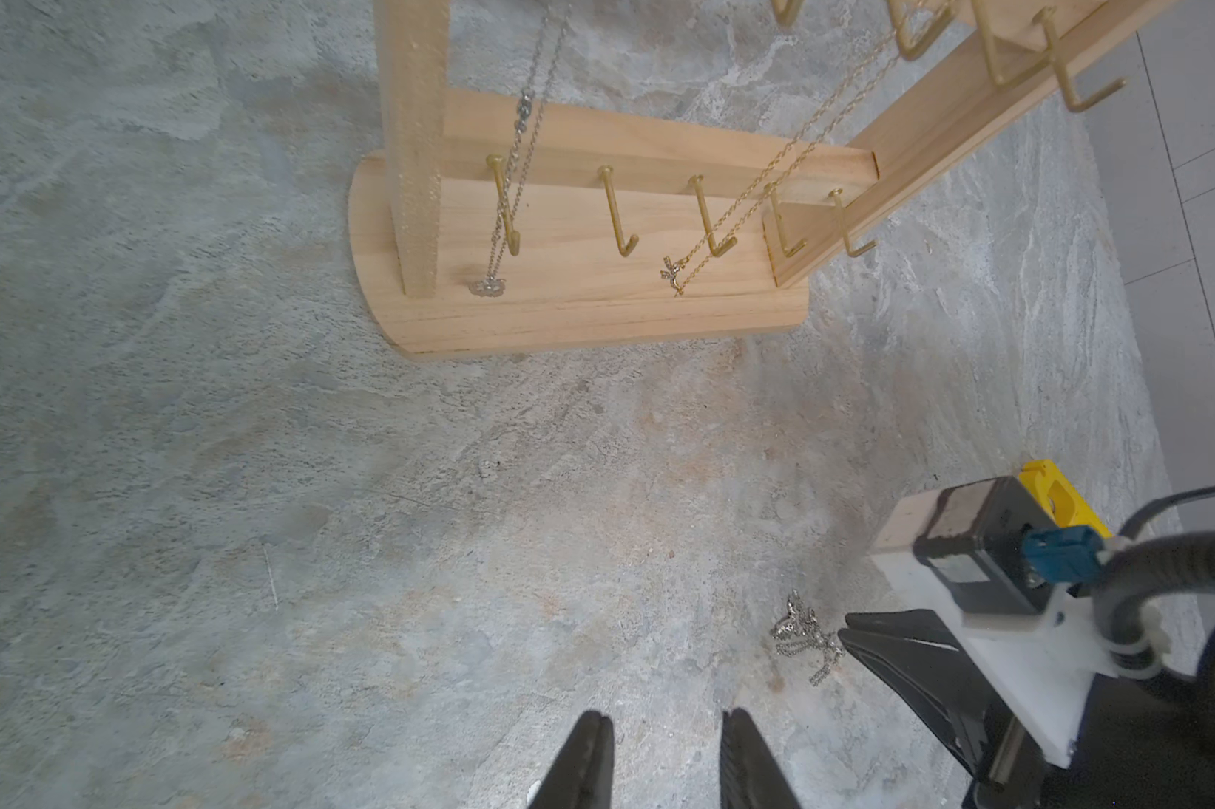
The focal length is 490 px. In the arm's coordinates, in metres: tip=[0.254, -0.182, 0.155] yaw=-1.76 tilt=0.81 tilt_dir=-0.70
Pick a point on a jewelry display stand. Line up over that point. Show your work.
Jewelry display stand: at (625, 175)
Spot straight below the gripper: (520, 632)
Error right in the image ≈ 0.013 m
Error up in the image ≈ 0.162 m
Image right, in the arm's axes = (cos(yaw), sin(yaw)) = (cos(-1.76), sin(-1.76)) = (-0.188, -0.982)
Image up, in the arm's axes = (-sin(yaw), cos(yaw)) = (0.982, -0.188)
Move = error right × image right + error up × image up = 0.013 × (-0.188, -0.982) + 0.162 × (0.982, -0.188) = (0.157, -0.043) m
Target = tip + move = (0.254, -0.182) + (0.157, -0.043) = (0.411, -0.225) m
Distance to move = √(0.157² + (-0.043)²) = 0.163 m
Lined up before moving (within 0.02 m)? 0.163 ≥ 0.02, so no
